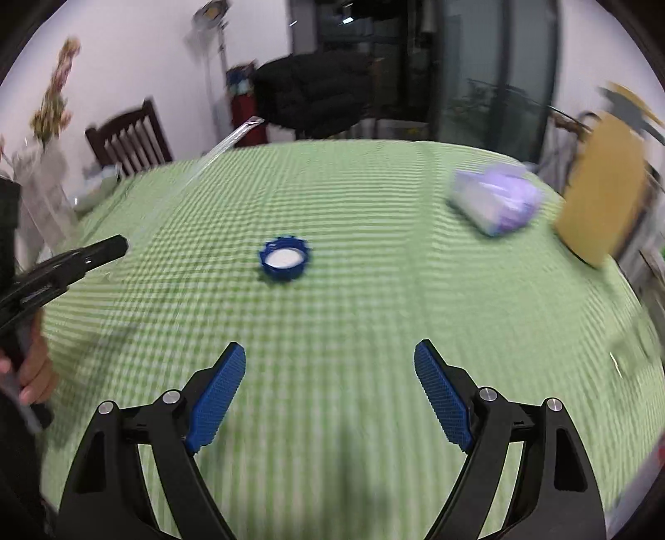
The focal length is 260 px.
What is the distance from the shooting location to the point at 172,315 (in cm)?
22.7

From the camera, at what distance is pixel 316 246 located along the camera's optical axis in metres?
0.287

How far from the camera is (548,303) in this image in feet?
0.704

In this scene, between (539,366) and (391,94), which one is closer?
(539,366)

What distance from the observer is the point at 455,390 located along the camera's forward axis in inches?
2.95

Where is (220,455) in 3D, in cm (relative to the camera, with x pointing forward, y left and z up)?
(14.0, 8.1, -13.2)

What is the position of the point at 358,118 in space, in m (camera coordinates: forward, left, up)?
(0.846, -0.107, 0.599)

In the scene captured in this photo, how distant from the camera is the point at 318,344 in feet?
0.672

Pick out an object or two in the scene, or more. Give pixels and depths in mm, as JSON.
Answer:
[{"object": "blue cap", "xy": [286, 260], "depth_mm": 262}]

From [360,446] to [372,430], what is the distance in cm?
1.5

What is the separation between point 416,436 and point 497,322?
0.133 meters

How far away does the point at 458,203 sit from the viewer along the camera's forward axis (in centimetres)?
33.4

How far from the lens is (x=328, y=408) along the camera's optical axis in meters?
0.168

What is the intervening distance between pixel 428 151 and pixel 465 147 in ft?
0.514

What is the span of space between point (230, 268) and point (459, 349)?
24.5 cm

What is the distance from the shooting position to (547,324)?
0.645ft

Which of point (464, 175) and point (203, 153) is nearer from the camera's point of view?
point (464, 175)

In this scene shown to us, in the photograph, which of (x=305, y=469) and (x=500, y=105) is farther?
(x=500, y=105)
